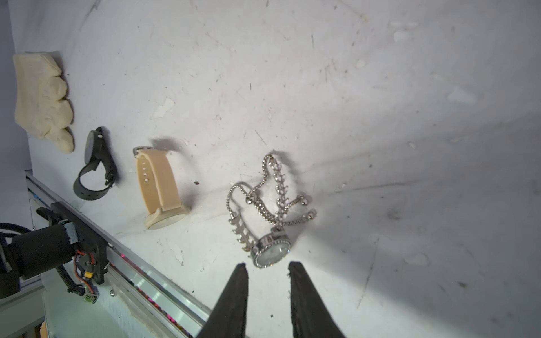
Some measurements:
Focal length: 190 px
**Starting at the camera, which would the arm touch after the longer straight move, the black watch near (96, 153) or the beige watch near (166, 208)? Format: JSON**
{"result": "the black watch"}

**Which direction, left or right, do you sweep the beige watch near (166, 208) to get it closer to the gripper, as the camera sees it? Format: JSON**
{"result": "right"}

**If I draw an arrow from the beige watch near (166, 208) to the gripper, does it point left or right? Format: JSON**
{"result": "right"}

